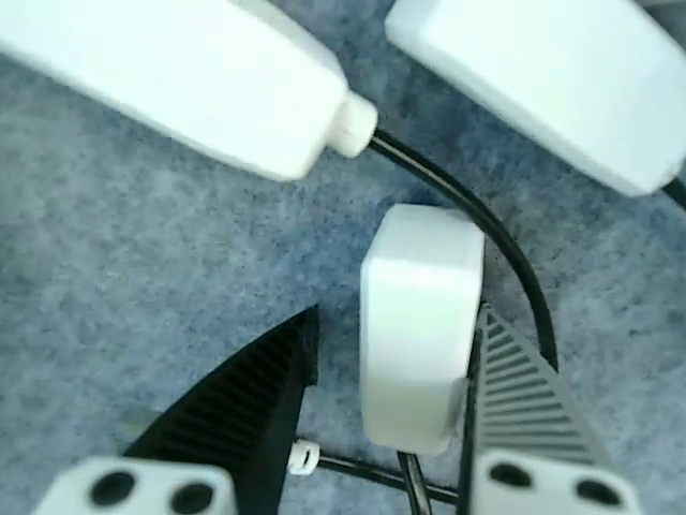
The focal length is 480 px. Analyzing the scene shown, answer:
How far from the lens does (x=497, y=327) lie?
4.41 inches

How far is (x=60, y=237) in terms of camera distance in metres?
0.11

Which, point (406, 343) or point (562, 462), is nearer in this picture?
point (562, 462)

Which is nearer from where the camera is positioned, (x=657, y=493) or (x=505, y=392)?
(x=505, y=392)

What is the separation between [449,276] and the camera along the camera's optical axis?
0.297 ft

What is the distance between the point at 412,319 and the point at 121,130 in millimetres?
71

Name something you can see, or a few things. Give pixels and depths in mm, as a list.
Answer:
- white socket block (420,291): 92 mm

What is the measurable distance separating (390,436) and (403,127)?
0.232ft

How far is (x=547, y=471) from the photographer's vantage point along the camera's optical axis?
7.5 cm

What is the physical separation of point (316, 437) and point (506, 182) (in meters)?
0.09

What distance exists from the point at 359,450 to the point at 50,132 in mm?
114

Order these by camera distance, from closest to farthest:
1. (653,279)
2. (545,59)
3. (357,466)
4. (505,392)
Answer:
(545,59)
(505,392)
(653,279)
(357,466)

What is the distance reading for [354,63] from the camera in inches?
3.76

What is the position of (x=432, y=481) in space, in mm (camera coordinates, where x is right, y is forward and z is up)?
(28, 151, -69)

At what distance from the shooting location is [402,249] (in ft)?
0.31

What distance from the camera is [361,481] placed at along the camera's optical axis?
0.493 feet

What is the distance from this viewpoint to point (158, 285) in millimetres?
119

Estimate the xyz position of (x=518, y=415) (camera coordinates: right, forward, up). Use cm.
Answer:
(3.2, 8.9, -2.9)
